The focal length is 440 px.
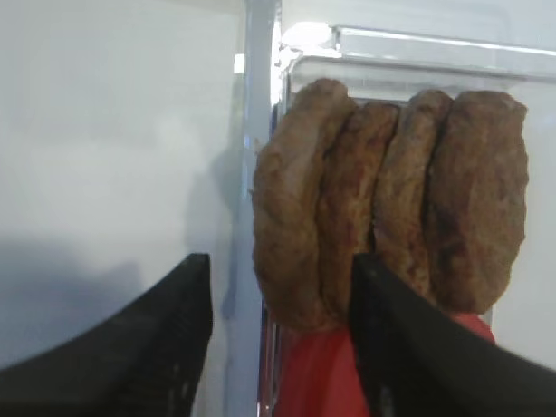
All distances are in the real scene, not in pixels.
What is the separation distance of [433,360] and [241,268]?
13.8cm

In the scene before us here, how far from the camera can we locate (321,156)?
14.1cm

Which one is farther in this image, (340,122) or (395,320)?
(340,122)

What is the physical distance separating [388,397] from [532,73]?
8.00 inches

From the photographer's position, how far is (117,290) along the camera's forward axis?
190mm

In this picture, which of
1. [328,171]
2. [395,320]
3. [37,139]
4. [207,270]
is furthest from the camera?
[37,139]

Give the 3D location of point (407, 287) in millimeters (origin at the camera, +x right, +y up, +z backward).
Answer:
(28, -17, -97)

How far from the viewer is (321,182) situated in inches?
5.63

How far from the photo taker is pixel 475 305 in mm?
164

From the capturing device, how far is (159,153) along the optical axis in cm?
18.8

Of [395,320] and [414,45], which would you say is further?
[414,45]

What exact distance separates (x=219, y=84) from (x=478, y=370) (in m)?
0.157

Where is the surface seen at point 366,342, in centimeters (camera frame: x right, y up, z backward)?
(2.1, -3.1, -10.4)

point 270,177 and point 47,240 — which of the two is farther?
point 47,240

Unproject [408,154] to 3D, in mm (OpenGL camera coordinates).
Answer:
(45, 18, -150)

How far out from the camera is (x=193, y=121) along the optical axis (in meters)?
0.189

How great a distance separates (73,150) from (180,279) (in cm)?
10.9

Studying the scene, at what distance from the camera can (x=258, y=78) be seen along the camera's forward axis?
0.631ft

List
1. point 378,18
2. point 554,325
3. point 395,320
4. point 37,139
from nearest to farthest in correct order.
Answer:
point 395,320 < point 37,139 < point 378,18 < point 554,325

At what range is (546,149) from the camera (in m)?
0.229

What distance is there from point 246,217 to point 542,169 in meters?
0.157

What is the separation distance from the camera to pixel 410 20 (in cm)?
20.6

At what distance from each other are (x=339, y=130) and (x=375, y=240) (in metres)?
0.040
